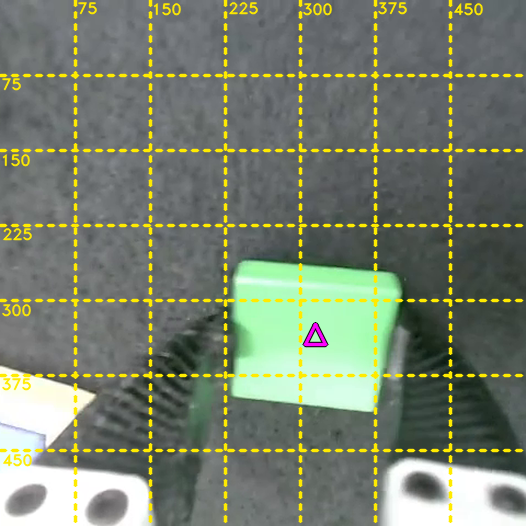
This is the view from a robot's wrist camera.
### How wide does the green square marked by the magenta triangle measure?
Something like 3.6cm.

